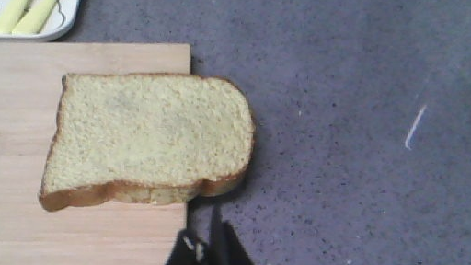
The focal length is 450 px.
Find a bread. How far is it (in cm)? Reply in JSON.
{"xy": [159, 139], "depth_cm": 31.6}
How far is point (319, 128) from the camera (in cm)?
36.8
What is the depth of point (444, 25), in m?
0.462
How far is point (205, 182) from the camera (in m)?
0.296
